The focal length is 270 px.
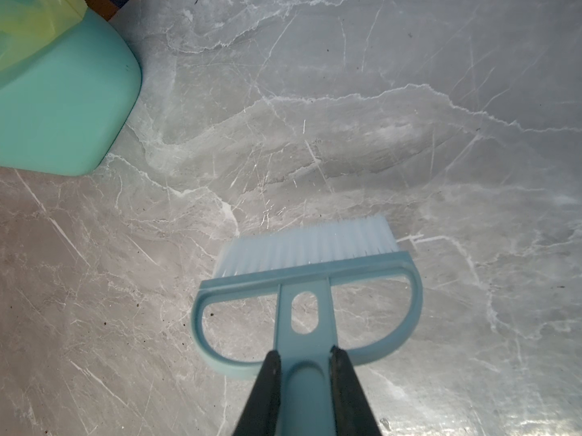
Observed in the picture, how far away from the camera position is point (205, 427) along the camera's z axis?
261mm

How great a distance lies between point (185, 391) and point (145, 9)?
0.44m

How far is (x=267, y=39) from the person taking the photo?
267 millimetres

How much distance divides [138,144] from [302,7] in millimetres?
242

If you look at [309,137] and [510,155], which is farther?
[309,137]

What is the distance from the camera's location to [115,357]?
32.9 centimetres

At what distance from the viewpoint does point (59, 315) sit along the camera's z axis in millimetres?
392

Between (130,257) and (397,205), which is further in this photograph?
(130,257)

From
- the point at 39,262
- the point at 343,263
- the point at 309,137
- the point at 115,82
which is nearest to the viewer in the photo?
the point at 343,263

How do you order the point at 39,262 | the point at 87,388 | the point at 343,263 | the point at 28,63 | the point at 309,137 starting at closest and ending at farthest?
the point at 343,263 → the point at 309,137 → the point at 28,63 → the point at 87,388 → the point at 39,262

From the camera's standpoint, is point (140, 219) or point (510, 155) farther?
point (140, 219)

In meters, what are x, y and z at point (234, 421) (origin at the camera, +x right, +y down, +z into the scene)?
(-0.048, 0.165, 0.246)

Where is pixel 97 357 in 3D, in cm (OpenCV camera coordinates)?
(-23.0, 15.6, 34.5)

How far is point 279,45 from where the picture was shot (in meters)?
0.26

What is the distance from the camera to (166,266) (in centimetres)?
30.3

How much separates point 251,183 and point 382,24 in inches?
6.60

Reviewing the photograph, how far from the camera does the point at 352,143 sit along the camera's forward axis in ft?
0.71

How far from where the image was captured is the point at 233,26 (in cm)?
28.9

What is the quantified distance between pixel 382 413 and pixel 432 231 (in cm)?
12.3

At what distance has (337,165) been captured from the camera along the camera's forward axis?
221 mm

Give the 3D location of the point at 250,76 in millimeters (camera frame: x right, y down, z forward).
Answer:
(-40, -134, 272)

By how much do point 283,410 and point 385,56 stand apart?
0.23 metres

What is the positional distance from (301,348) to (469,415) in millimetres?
151
